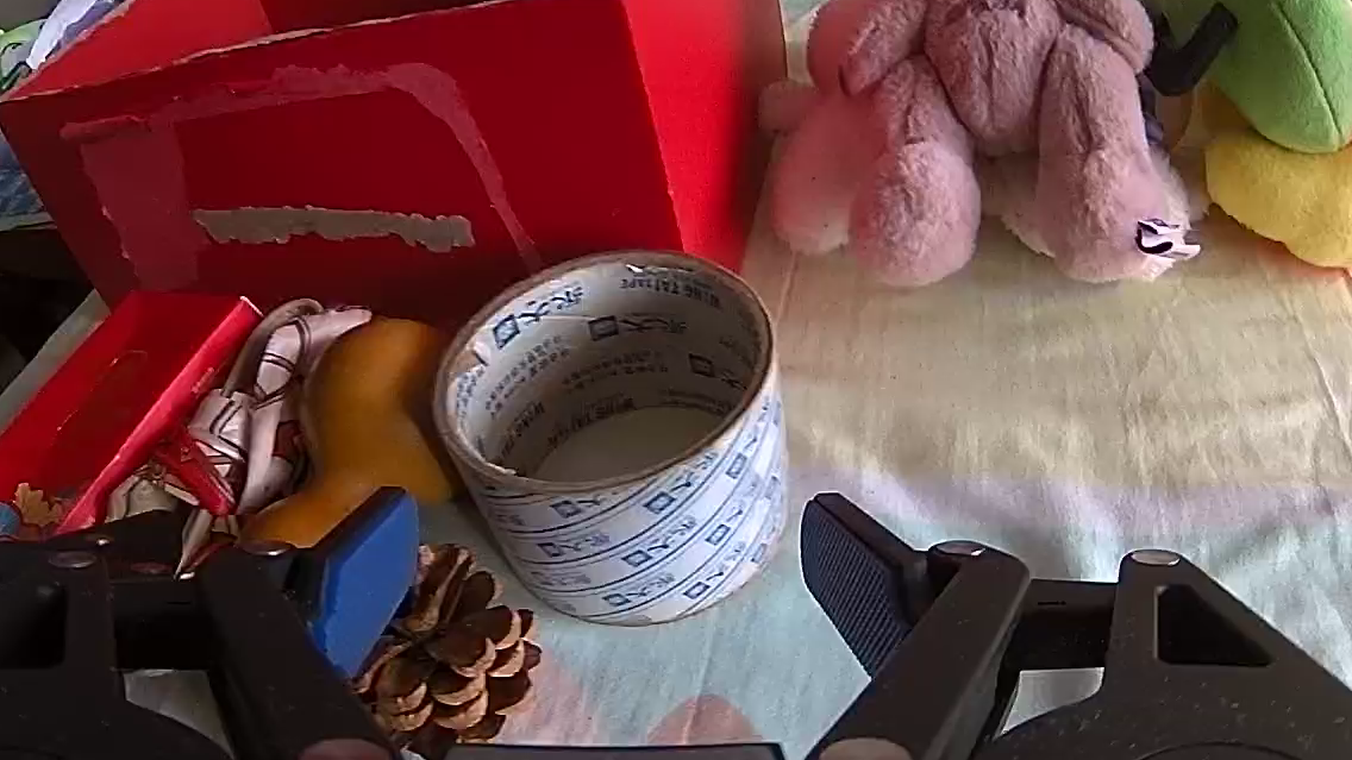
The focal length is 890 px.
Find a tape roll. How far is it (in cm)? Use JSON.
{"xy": [612, 431], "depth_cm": 23.2}
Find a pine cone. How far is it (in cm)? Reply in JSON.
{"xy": [454, 661], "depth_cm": 17.0}
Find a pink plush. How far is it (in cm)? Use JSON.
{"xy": [996, 61], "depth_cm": 21.7}
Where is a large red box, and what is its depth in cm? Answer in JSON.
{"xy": [394, 98], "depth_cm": 21.1}
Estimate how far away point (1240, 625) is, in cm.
6.6
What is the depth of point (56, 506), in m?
0.19
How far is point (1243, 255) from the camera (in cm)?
22.7
